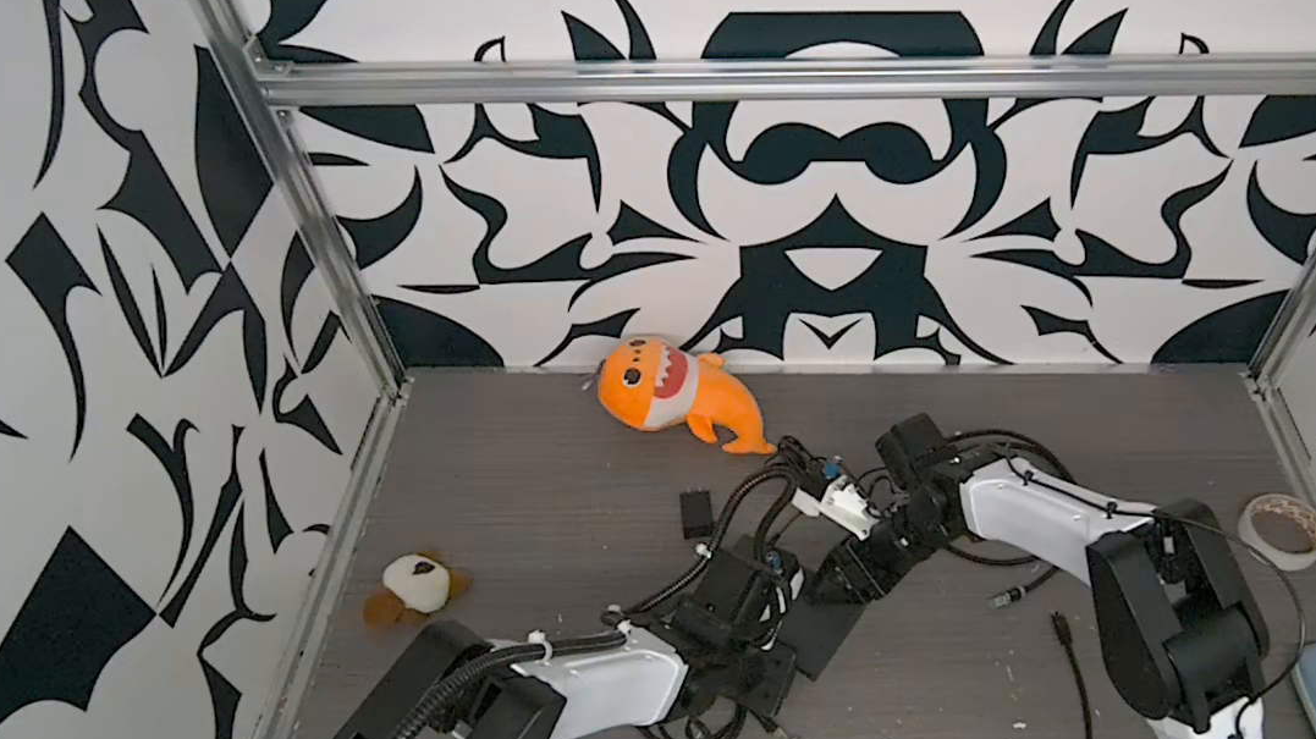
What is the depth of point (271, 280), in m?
1.048
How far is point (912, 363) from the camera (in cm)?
128.6
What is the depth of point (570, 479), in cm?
119.6
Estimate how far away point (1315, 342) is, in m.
1.206
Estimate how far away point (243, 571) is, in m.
0.970
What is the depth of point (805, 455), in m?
1.145
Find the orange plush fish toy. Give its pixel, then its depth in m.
(650, 384), 1.106 m
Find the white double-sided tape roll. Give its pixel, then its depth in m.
(1287, 533), 1.078 m
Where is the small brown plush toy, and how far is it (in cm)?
(417, 584), 99.7 cm
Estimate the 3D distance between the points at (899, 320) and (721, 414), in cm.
28.2
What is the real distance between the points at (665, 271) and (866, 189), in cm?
27.1
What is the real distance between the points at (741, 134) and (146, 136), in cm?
56.2
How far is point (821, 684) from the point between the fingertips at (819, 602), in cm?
9.0
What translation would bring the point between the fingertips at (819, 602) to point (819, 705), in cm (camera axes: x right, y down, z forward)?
-0.2, 9.5, -6.5
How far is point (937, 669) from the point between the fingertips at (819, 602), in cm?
14.4
